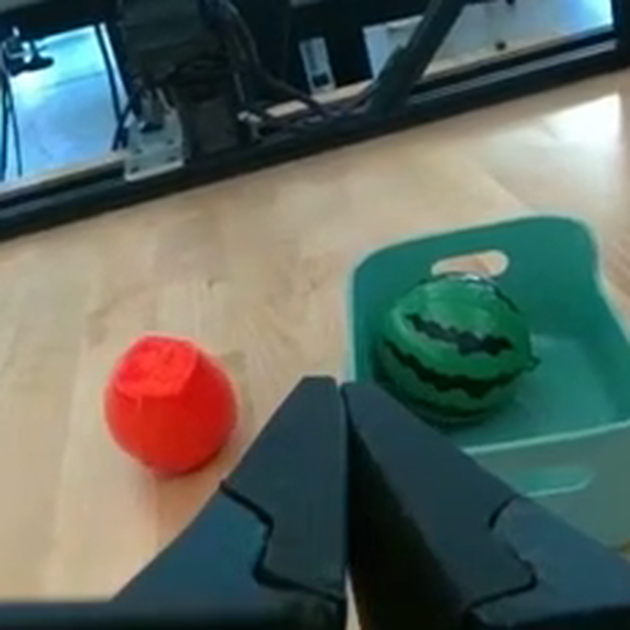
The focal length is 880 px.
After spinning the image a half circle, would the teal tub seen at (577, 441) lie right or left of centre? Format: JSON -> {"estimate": "left"}
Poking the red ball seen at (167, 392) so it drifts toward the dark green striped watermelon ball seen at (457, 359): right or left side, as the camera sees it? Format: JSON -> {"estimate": "left"}
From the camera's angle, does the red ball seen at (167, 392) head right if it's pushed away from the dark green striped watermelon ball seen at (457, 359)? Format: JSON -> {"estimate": "no"}
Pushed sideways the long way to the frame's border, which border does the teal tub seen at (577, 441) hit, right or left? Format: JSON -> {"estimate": "left"}
